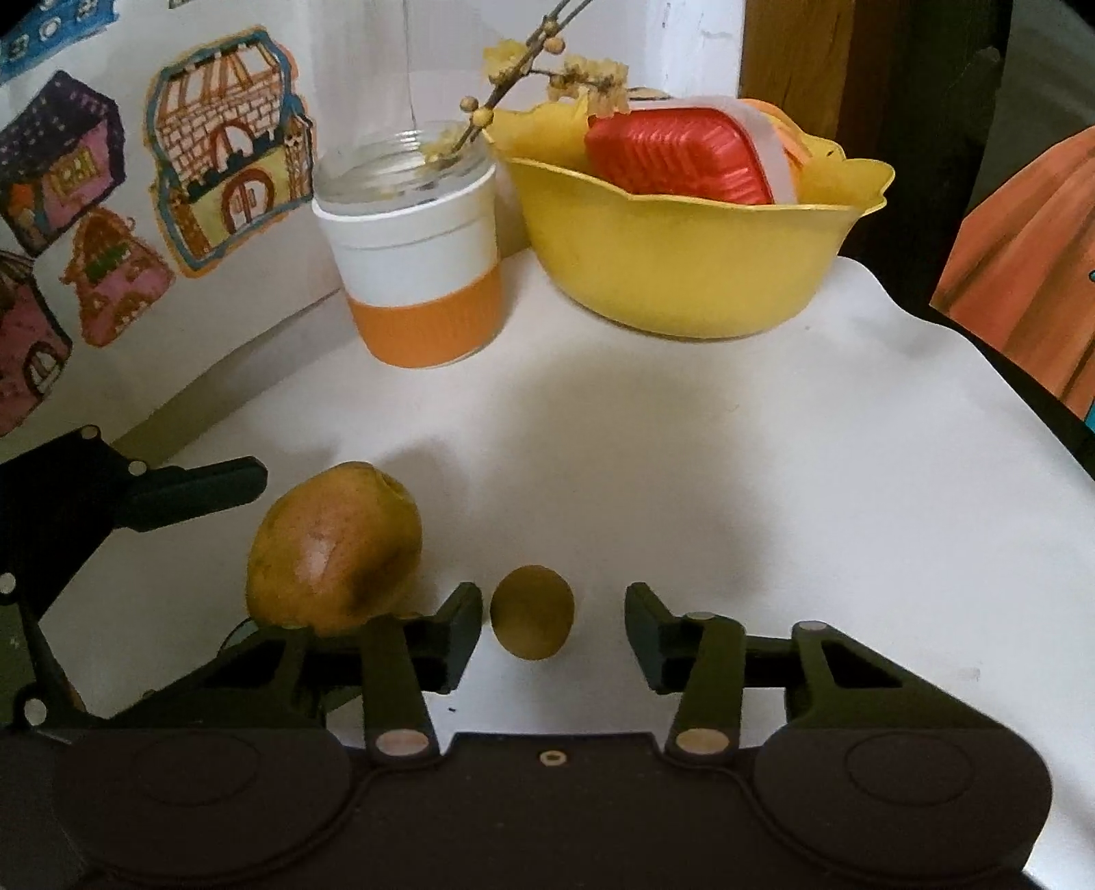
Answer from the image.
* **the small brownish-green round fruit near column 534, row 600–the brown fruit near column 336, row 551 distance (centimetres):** 6
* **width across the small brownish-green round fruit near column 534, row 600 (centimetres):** 3
